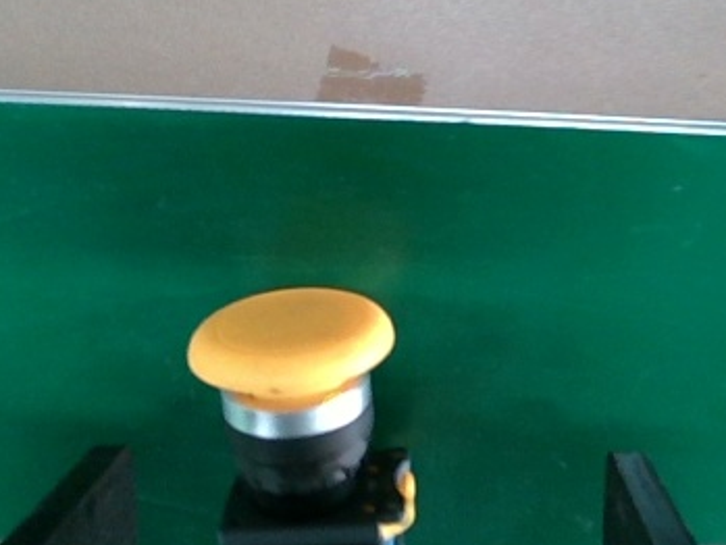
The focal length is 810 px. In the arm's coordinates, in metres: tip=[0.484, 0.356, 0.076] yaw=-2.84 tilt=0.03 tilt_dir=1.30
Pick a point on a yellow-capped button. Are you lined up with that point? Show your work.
Yellow-capped button: pixel (296, 477)
Where the gripper would land: (376, 473)
Offset right in the picture ≈ -0.013 m
Offset up in the picture ≈ 0.009 m
Picture right, in the arm's axes = (cos(yaw), sin(yaw)) = (cos(-2.84), sin(-2.84)) = (-0.955, -0.297)
Picture up, in the arm's axes = (-sin(yaw), cos(yaw)) = (0.297, -0.955)
Move = offset right × picture right + offset up × picture up = -0.013 × (-0.955, -0.297) + 0.009 × (0.297, -0.955) = (0.015, -0.005) m
Goal = tip + move = (0.484, 0.356) + (0.015, -0.005) = (0.499, 0.351) m
Length of the move = √(0.015² + (-0.005)²) = 0.016 m
Lined up (within 0.02 m)? 0.016 < 0.02, so yes
